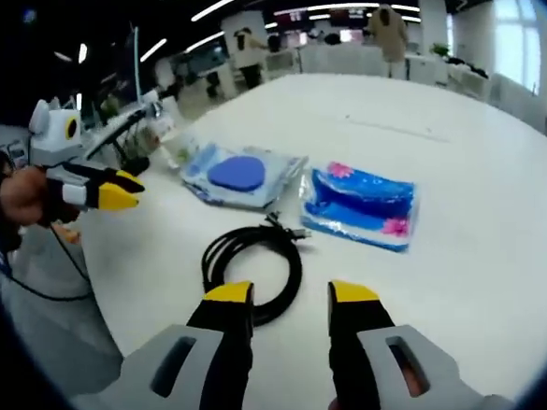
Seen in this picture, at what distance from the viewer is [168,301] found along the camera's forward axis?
184 mm

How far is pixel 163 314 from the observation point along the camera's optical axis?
0.566ft

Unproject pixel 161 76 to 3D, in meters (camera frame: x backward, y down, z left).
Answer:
(-3.432, -3.018, 2.754)

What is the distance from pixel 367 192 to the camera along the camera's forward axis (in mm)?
201

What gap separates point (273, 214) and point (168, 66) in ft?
16.990

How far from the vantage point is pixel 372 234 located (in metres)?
0.191

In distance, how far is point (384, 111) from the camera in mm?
398

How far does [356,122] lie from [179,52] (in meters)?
4.982

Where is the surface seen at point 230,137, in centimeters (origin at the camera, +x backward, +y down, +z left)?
(-43.5, -15.5, 10.1)

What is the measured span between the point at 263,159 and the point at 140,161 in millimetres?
369

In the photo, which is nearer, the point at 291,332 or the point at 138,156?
the point at 291,332

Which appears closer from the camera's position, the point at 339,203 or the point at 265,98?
the point at 339,203

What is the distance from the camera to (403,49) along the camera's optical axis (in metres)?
1.494

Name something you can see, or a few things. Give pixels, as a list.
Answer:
- coiled cable [252, 268]

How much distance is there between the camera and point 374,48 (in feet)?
2.222

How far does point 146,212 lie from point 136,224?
29 mm

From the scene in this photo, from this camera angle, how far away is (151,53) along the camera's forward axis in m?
2.988

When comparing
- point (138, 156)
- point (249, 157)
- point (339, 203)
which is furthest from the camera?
point (138, 156)
